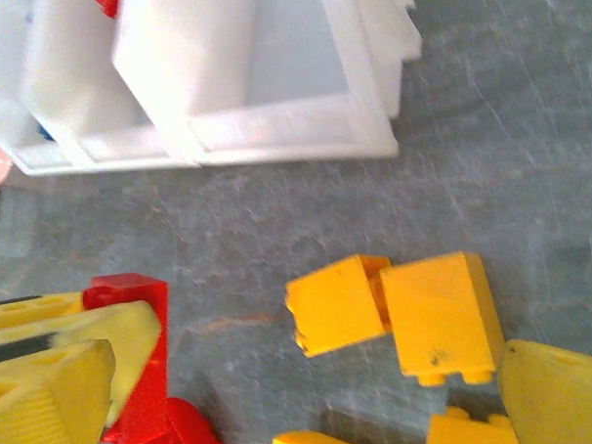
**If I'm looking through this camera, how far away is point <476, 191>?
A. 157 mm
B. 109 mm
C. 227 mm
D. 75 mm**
A

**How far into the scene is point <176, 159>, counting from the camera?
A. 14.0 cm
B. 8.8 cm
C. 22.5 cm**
C

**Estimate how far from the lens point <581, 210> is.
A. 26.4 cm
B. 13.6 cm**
B

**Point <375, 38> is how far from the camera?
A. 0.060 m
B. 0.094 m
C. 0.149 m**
C

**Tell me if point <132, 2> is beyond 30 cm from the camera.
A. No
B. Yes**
A

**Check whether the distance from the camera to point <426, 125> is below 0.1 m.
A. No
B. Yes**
A

